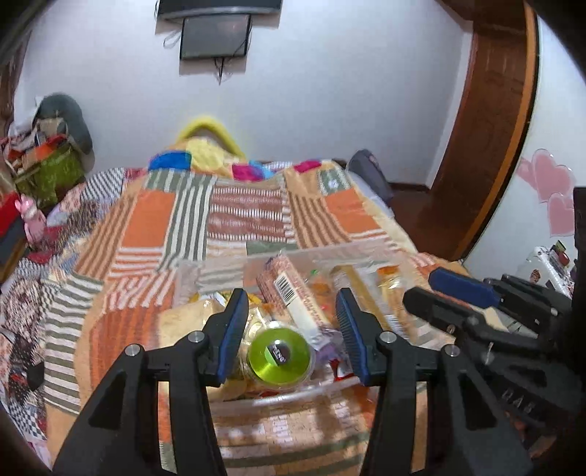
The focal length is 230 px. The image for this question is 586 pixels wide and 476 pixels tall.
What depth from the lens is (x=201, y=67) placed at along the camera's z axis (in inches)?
38.59

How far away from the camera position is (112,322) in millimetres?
227

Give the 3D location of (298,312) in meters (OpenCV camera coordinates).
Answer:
(0.004, 0.065, 0.185)

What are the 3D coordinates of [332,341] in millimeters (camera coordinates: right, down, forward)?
(31, 85, 167)

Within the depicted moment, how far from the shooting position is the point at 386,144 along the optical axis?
1.668m

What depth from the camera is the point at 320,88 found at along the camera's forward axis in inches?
49.72

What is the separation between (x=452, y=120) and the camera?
154.0 centimetres

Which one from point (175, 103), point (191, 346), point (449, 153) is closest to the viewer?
point (191, 346)

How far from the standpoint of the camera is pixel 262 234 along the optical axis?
0.489 metres

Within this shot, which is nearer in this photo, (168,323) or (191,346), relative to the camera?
(191,346)

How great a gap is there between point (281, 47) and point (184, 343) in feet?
5.016

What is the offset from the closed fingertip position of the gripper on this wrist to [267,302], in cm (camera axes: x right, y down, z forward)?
(-2.5, 2.9, 8.2)

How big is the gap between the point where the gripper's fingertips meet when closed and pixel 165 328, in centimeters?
10.7

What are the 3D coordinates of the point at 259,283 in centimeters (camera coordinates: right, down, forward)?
(-3.7, 5.1, 23.7)

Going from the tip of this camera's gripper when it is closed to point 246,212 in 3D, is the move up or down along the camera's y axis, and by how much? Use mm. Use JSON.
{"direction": "up", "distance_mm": 90}

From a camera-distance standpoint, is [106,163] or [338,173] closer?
[338,173]

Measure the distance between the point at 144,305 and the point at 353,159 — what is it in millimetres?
1656

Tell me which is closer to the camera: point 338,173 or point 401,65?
point 338,173

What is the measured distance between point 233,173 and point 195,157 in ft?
0.466

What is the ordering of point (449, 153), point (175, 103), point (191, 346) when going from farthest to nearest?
point (449, 153)
point (175, 103)
point (191, 346)

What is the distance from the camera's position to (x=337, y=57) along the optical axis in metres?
1.123

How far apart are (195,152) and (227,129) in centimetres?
77.5

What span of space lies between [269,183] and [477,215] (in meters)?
1.826

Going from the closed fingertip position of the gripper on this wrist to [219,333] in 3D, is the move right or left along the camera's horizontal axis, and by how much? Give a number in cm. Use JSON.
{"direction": "left", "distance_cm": 3.0}

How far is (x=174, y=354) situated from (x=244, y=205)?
47.9cm

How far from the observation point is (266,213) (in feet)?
1.741

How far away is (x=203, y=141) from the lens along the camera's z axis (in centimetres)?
70.6
